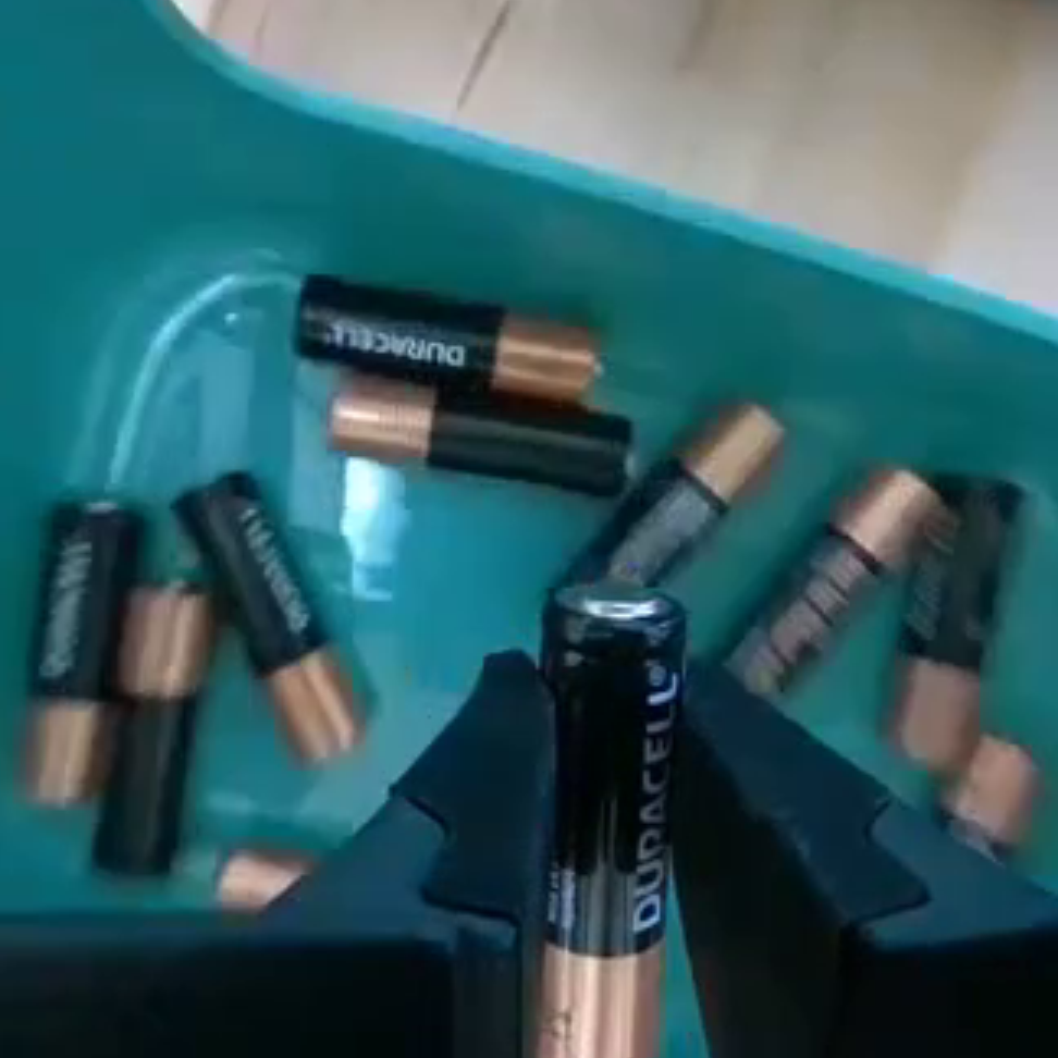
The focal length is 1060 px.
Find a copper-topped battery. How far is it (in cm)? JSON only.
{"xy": [396, 422], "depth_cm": 16.7}
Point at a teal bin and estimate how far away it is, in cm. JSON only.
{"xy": [27, 200], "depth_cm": 13.5}
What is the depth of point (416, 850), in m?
0.067
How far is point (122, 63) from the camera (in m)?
0.123
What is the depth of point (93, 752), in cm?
16.9
